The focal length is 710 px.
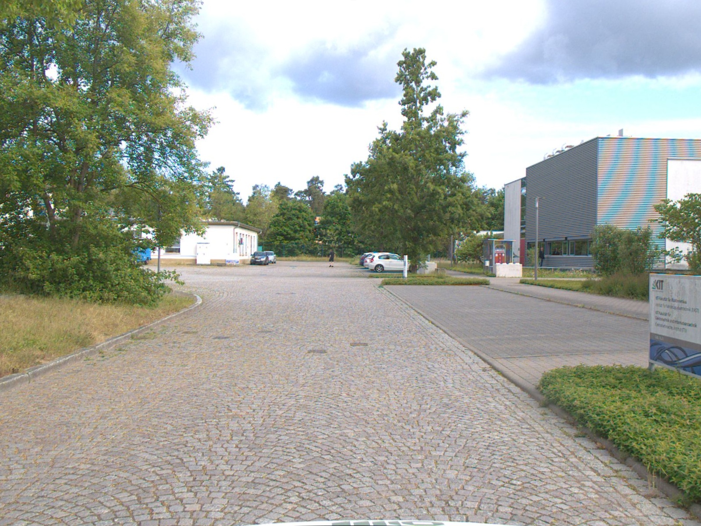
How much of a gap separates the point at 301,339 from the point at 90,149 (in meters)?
5.66

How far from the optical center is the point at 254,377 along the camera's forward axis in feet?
29.7

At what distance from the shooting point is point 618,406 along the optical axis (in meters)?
6.47

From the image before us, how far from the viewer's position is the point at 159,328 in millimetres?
15004

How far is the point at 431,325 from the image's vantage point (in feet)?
53.3

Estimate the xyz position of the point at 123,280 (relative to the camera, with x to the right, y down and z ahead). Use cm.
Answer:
(-509, 38, 1588)

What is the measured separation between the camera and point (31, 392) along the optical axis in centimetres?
823

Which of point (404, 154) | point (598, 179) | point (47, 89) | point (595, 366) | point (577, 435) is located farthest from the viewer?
point (598, 179)

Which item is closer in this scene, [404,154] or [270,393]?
[270,393]

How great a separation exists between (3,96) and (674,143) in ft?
141

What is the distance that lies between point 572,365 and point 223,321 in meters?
8.82

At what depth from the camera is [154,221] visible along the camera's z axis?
16447mm

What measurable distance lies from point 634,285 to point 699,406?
59.1 ft

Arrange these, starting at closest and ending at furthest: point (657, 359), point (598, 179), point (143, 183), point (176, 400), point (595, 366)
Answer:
point (176, 400)
point (657, 359)
point (595, 366)
point (143, 183)
point (598, 179)

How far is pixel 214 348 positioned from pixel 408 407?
512cm

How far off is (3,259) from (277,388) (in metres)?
11.5

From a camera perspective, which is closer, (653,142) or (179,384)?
(179,384)

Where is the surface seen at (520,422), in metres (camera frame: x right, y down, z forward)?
(1.62, 1.46, 6.78)

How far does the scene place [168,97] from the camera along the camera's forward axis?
55.3 feet

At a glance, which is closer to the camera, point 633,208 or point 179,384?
point 179,384

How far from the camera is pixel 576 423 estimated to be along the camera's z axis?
6857 millimetres

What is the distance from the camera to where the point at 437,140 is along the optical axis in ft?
141

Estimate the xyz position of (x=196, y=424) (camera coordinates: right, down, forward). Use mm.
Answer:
(-1399, 1405, 6450)
